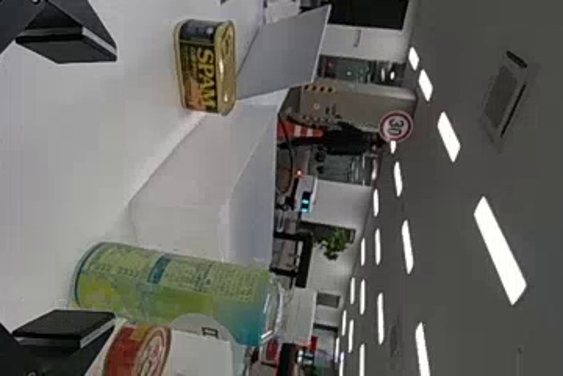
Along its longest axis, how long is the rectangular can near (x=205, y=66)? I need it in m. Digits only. 0.094
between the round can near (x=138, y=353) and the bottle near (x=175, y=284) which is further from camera round can
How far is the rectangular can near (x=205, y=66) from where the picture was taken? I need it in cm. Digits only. 35.5
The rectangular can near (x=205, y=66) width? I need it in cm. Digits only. 6.6
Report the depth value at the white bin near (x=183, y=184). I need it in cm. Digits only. 33.2
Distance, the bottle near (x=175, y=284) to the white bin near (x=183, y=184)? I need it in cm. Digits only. 11.6
